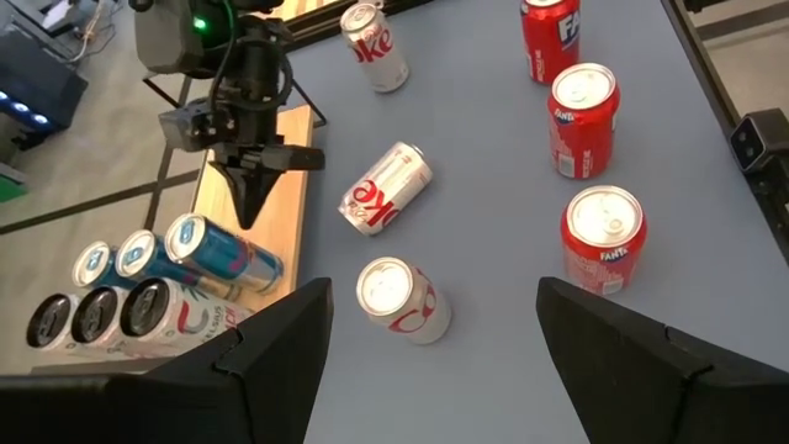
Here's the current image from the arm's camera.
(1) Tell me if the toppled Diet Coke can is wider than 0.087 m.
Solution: No
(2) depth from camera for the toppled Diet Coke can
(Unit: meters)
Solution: The toppled Diet Coke can is at a depth of 0.479 m.
